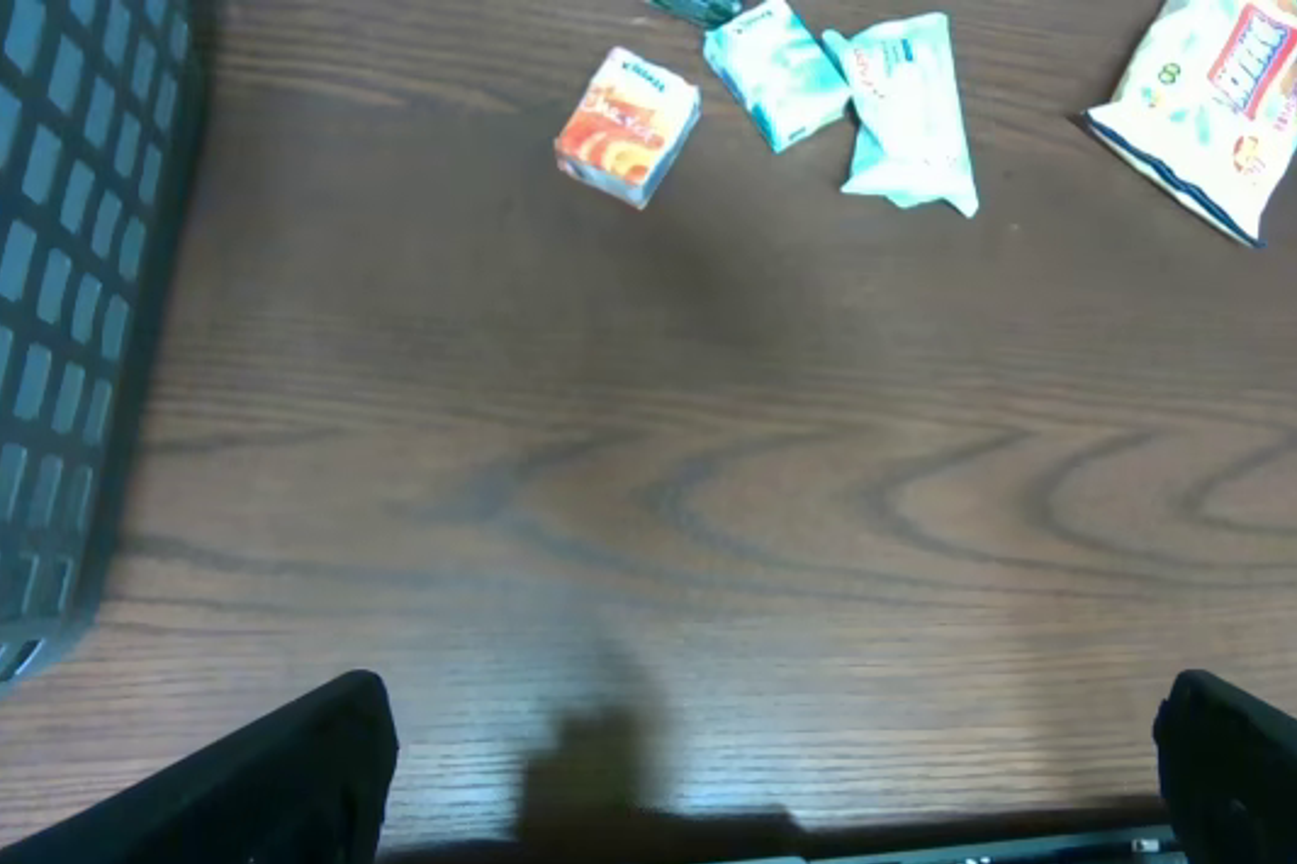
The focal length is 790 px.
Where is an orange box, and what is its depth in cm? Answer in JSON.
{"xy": [641, 108], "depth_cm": 42.1}
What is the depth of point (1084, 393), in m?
0.464
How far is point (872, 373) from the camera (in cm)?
44.3
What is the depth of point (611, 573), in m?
0.395
